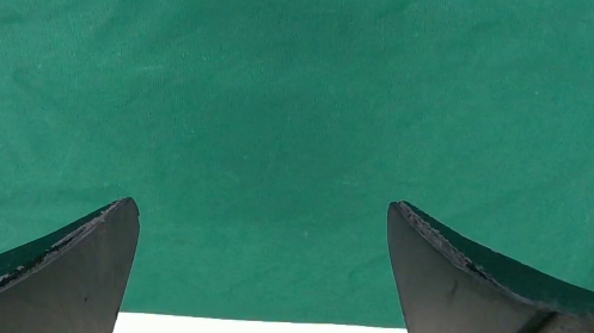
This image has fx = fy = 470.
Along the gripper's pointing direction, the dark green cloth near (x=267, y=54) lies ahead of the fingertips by 13.6 centimetres.
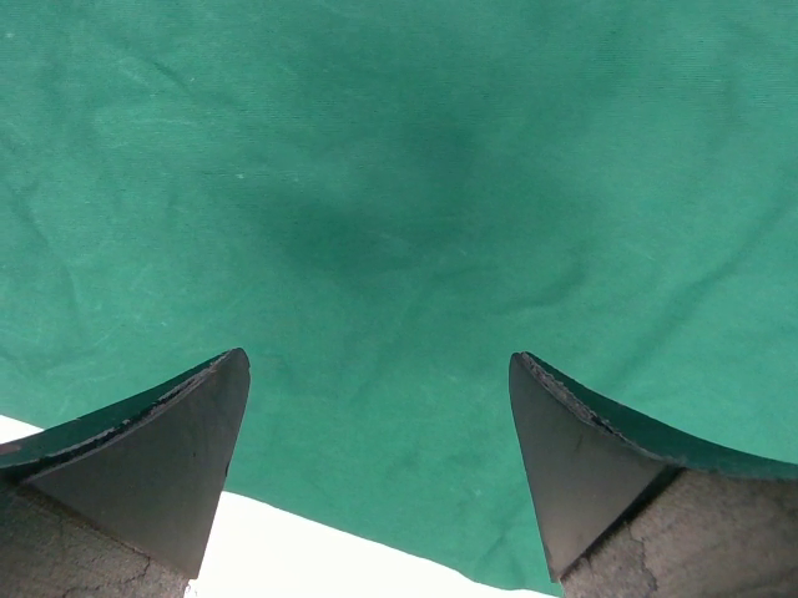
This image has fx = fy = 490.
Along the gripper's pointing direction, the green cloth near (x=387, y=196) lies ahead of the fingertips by 7.5 centimetres.
